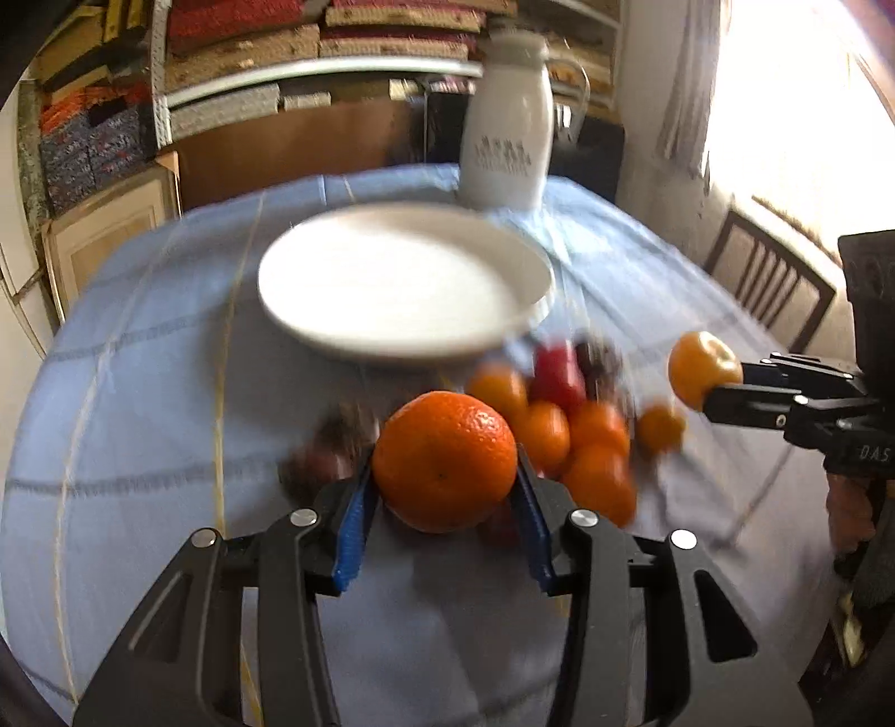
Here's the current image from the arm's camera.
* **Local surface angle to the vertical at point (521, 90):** 11 degrees
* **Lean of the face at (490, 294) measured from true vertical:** 88 degrees
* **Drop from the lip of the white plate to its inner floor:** 1.3 inches
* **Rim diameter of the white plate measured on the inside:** 9.4 inches
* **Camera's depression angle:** 45 degrees
